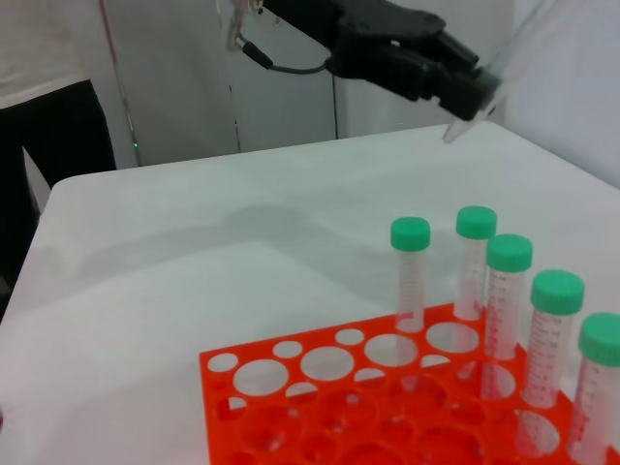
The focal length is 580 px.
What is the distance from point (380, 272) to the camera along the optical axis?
52.4 cm

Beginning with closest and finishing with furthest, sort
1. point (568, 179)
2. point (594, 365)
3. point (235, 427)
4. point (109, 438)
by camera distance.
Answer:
point (594, 365) < point (235, 427) < point (109, 438) < point (568, 179)

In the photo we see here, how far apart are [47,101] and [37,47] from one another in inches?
4.65

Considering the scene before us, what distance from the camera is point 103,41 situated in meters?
1.841

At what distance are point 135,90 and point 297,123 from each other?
0.554 m

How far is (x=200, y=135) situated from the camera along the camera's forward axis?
6.734ft

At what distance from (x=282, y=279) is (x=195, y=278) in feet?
0.258

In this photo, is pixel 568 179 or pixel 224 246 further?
pixel 568 179

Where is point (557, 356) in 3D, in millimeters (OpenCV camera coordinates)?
(106, 54, 262)

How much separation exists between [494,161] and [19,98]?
0.931m

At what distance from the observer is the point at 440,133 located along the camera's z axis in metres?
0.854

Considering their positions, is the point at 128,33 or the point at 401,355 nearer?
the point at 401,355

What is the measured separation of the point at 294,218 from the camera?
627 millimetres

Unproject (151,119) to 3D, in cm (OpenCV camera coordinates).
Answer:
(-56.0, -38.9, 200.1)

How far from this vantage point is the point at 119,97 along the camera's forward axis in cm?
193.5

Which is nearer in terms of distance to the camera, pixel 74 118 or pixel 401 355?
pixel 401 355

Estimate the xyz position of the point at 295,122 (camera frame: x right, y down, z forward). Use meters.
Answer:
(-0.073, -0.397, 2.085)

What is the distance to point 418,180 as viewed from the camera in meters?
0.703

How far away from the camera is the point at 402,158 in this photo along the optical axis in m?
0.769

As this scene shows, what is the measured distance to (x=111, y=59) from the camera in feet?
6.161

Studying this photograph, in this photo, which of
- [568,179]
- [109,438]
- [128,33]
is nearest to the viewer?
[109,438]

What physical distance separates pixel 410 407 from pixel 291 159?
536mm

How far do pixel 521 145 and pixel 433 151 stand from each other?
4.71 inches
